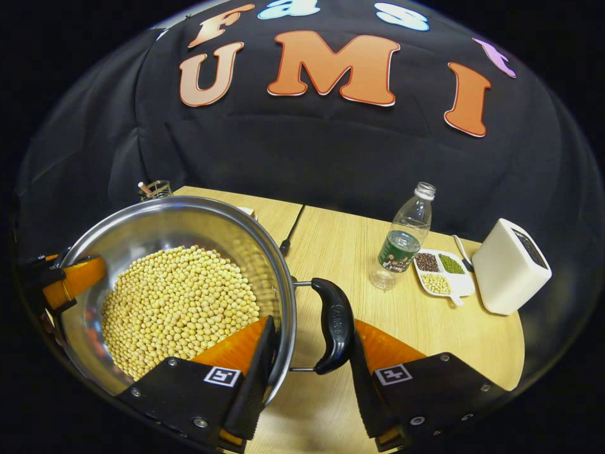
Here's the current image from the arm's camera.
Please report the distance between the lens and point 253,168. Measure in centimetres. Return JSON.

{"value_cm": 61.8}

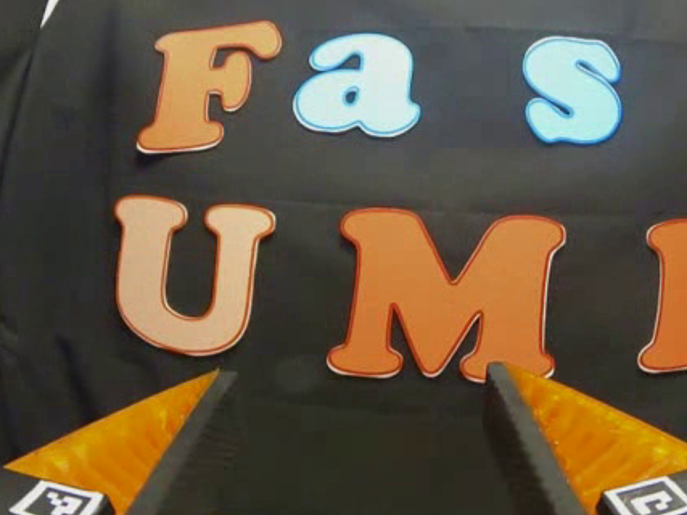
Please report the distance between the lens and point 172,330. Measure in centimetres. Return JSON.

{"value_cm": 87.3}

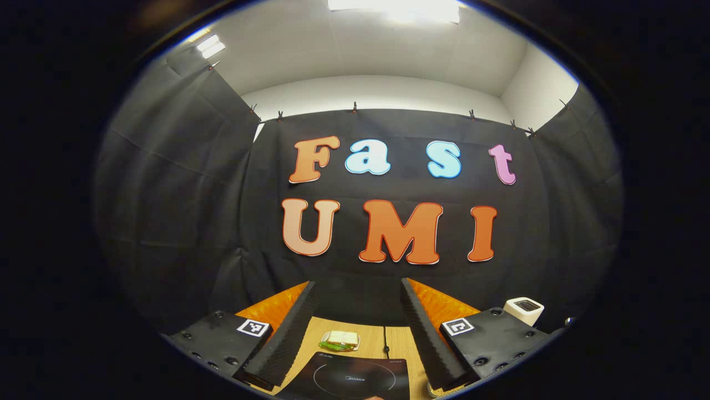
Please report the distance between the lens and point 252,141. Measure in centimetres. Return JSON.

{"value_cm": 105.6}

